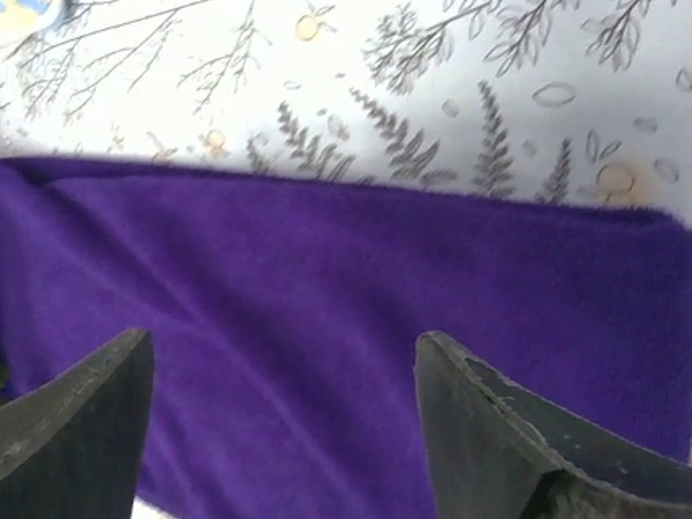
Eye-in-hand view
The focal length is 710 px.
Prompt: From the camera's point of view, how much farther is point 352,490 than point 668,329 (cm)? A rough figure will do. Reply in plain English.
Response: Estimated 6cm.

Prompt: the camera and point 207,249 more than 20cm apart? Write 1 for yes and 0 for no.
Response: 1

Prompt: I want the one farther from the camera, point 450,498 or point 236,108. Reply in plain English.
Response: Probably point 236,108.

